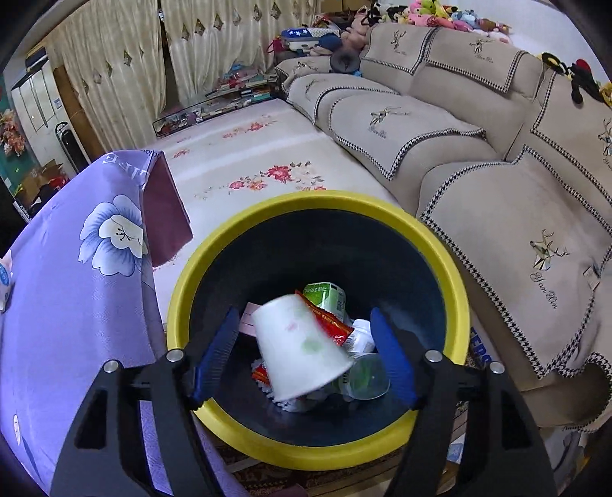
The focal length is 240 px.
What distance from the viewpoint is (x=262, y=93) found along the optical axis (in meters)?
1.842

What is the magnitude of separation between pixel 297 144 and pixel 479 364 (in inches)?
52.49

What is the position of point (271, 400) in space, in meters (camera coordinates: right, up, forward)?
(-0.037, -0.167, 0.222)

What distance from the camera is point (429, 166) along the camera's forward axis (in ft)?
2.061

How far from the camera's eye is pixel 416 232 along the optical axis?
0.183 metres

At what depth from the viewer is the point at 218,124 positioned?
165.4 cm

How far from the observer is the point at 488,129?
0.700m

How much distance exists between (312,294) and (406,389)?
0.224m

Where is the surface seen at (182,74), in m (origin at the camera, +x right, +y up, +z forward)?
(-1.278, 1.846, 1.700)

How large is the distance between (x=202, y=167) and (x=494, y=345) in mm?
1568

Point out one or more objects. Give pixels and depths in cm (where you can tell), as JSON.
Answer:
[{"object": "clear bottle", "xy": [363, 371]}, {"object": "yellow-rimmed bin", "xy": [214, 268], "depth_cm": 20.1}, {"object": "paper cup", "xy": [298, 348]}, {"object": "green carton", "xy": [325, 298], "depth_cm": 28.0}, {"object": "beige sofa", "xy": [497, 191], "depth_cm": 46.8}]

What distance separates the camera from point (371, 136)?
807 mm

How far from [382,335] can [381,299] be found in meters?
0.169

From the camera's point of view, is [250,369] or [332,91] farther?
[332,91]

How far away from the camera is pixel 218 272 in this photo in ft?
0.676

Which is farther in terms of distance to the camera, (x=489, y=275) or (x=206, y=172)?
(x=206, y=172)

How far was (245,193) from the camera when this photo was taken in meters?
0.994

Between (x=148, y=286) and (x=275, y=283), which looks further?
(x=275, y=283)
